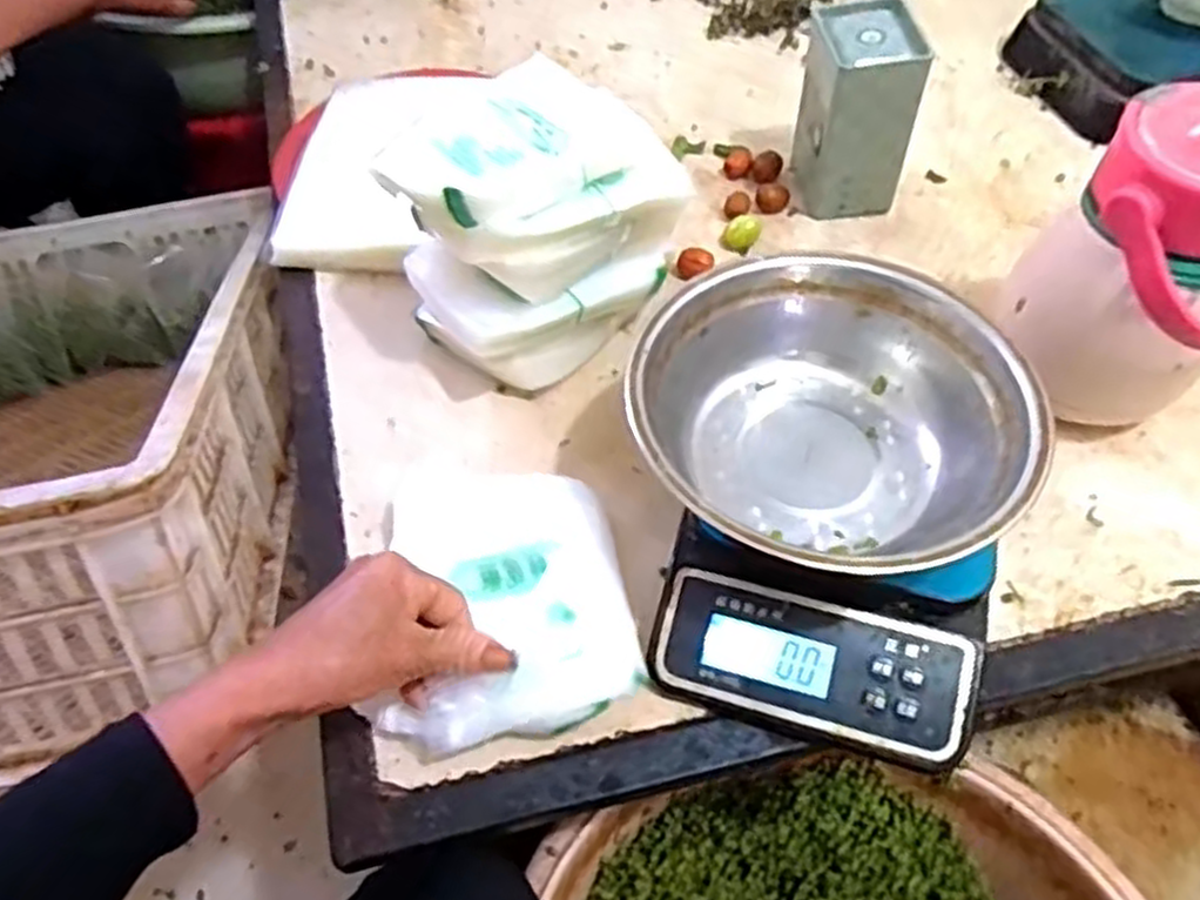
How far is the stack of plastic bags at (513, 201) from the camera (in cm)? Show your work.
Edges: (419, 325), (640, 116)
Real span ≈ 19.3 cm
Span in pixels = √((640 - 419)² + (325 - 116)²) = 304 px
Focal length ≈ 880 px
Distance = focal length × real span / span in pixels = 880 × 19.3 / 304 = 55.9 cm
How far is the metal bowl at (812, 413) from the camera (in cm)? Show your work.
Edges: (624, 413), (1051, 413)
Real span ≈ 21.8 cm
Span in pixels = 1051 - 624 = 427 px
Distance = focal length × real span / span in pixels = 880 × 21.8 / 427 = 44.9 cm
